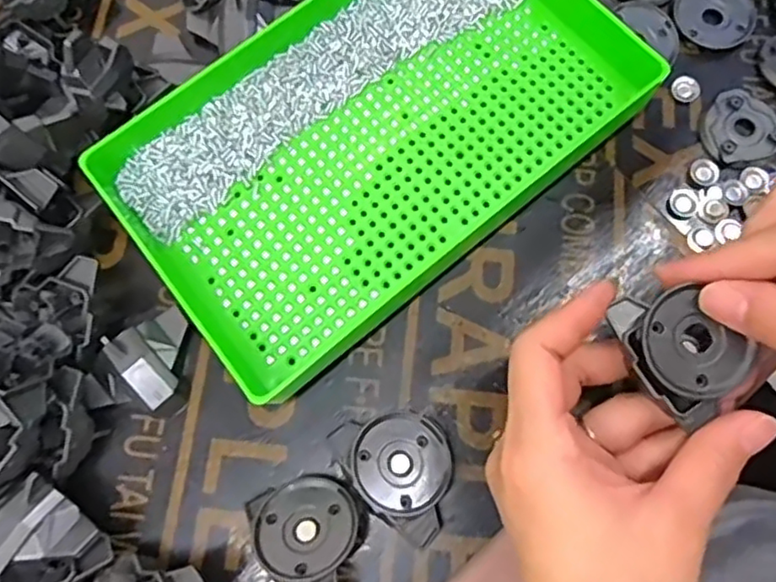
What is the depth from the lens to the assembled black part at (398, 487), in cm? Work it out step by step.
Edges: (412, 411), (412, 545)
Actual span across the view ≈ 5.8 cm
Apparent span = 545 - 411 = 134 px
Focal length ≈ 650 px
Distance = focal length * actual span / apparent span = 650 * 5.8 / 134 = 28.1 cm
